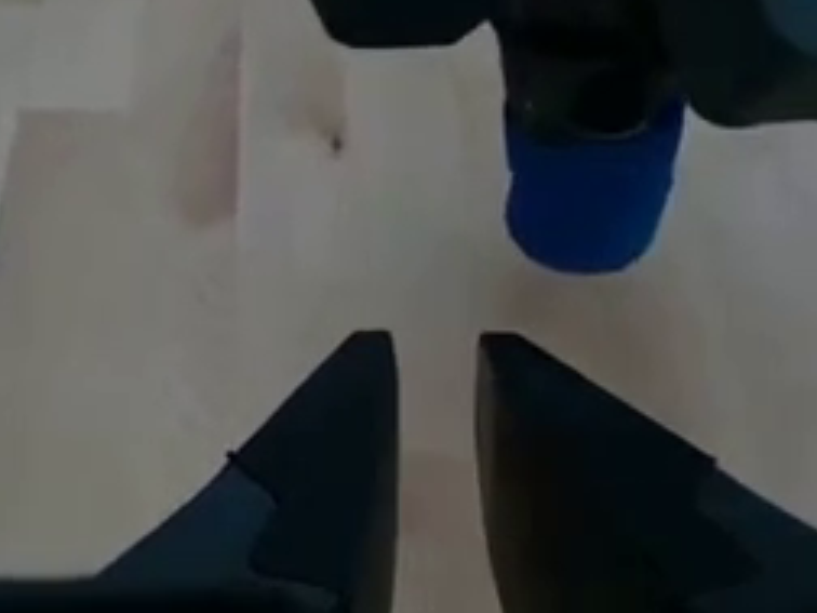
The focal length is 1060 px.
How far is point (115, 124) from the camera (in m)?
0.409
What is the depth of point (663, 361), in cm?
36.1
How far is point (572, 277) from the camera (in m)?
0.380
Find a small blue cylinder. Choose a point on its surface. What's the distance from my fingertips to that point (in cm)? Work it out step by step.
Where the fingertips would meet: pixel (437, 369), depth ≈ 10.9 cm
Small blue cylinder: pixel (588, 202), depth ≈ 31.1 cm
Ahead = object depth - fingertip depth = 31.1 - 10.9 = 20.2 cm
Right of the fingertips ≈ 6.4 cm
Down from the fingertips ≈ -1.5 cm
Total distance = √(ahead² + right² + down²) = √(20.2² + 6.4² + (-1.5)²) = 21.2 cm
